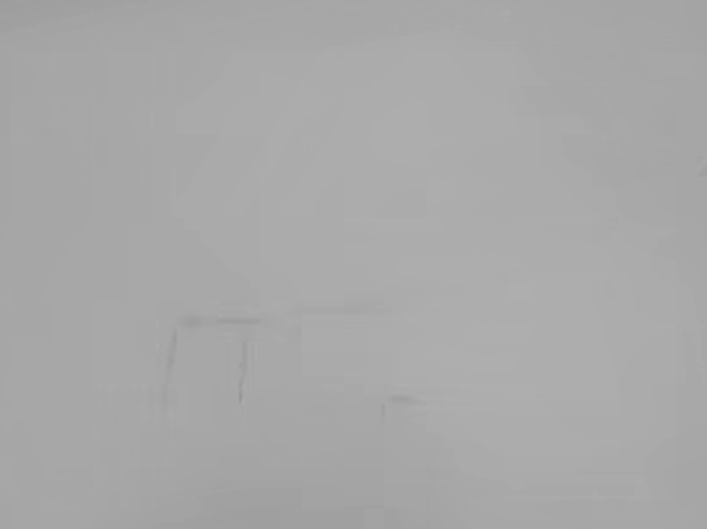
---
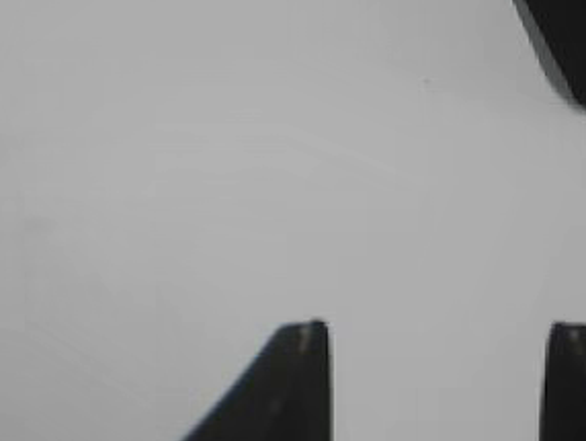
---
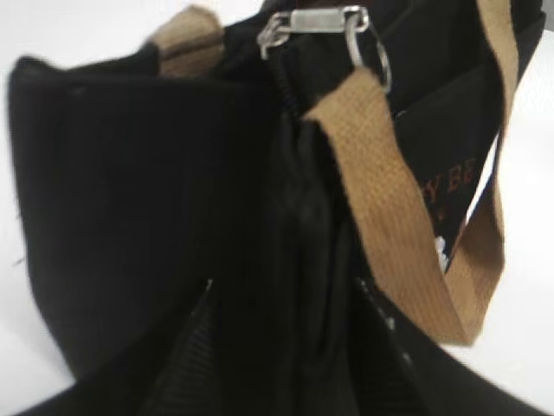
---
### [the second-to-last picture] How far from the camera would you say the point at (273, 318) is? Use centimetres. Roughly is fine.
about 32 centimeters

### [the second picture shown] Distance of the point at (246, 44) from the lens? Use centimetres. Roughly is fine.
about 39 centimeters

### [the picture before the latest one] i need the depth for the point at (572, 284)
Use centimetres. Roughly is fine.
about 33 centimeters

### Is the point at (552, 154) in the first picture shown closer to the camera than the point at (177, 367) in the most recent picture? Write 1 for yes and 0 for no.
0

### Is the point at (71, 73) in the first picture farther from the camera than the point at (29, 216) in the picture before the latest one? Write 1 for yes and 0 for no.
1

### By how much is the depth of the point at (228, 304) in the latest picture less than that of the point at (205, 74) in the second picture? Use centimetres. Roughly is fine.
27 centimeters

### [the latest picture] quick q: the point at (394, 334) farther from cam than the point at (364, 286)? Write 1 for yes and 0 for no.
0

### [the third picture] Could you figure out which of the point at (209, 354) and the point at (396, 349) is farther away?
the point at (209, 354)

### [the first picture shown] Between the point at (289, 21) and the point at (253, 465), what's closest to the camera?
the point at (253, 465)

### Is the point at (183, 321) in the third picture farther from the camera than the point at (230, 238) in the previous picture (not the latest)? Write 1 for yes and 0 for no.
0

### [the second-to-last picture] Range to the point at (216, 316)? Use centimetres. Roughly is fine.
about 32 centimeters

